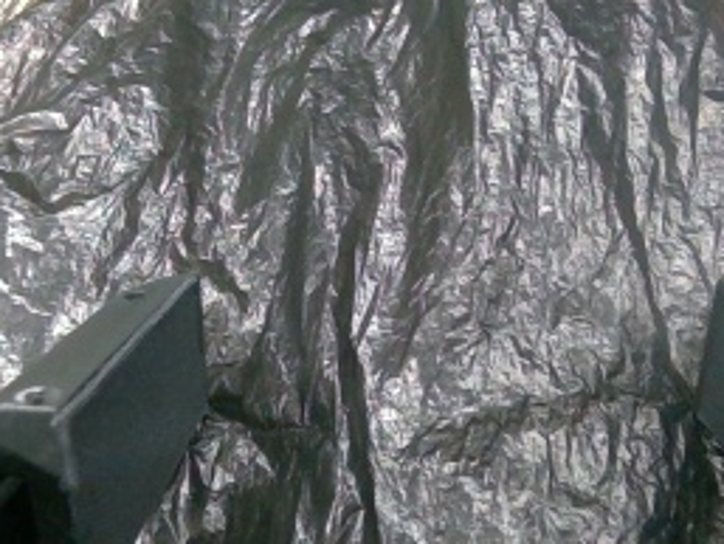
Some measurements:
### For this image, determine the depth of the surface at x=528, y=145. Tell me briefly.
Seen from the camera, the surface at x=528, y=145 lies at a depth of 0.139m.

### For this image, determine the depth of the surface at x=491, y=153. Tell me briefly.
Seen from the camera, the surface at x=491, y=153 lies at a depth of 0.139m.

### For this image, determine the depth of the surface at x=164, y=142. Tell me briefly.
Seen from the camera, the surface at x=164, y=142 lies at a depth of 0.145m.

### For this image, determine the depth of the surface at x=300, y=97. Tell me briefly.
Seen from the camera, the surface at x=300, y=97 lies at a depth of 0.150m.

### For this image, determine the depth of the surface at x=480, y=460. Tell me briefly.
Seen from the camera, the surface at x=480, y=460 lies at a depth of 0.116m.

